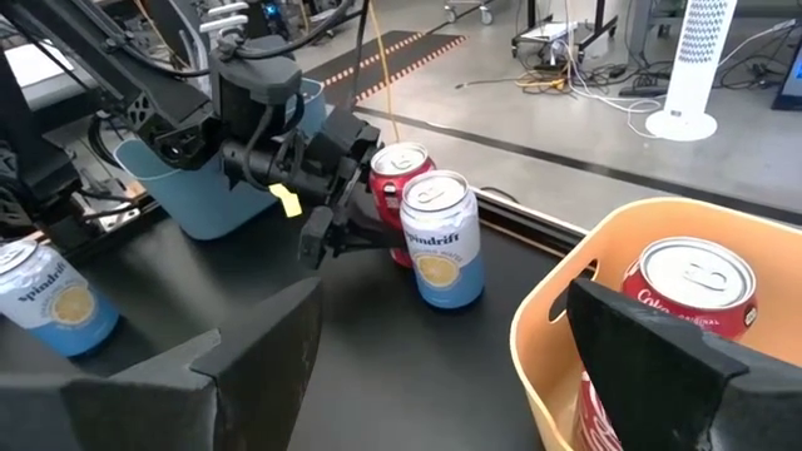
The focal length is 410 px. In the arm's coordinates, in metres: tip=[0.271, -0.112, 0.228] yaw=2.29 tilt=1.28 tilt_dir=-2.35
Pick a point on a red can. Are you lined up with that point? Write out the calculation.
Red can: at (696, 282)
Going straight down, the gripper lands: below the picture
Error right in the picture ≈ 0.127 m
Error up in the picture ≈ 0.081 m
Picture right, in the arm's axes = (cos(yaw), sin(yaw)) = (cos(2.29), sin(2.29)) = (-0.659, 0.752)
Picture up, in the arm's axes = (-sin(yaw), cos(yaw)) = (-0.752, -0.659)
Move = error right * picture right + error up * picture up = 0.127 * (-0.659, 0.752) + 0.081 * (-0.752, -0.659) = (-0.145, 0.042) m
Target = tip + move = (0.271, -0.112) + (-0.145, 0.042) = (0.126, -0.070) m
Length of the move = sqrt((-0.145)^2 + 0.042^2) = 0.151 m
Lined up (within 0.02 m)? 0.151 >= 0.02, so no
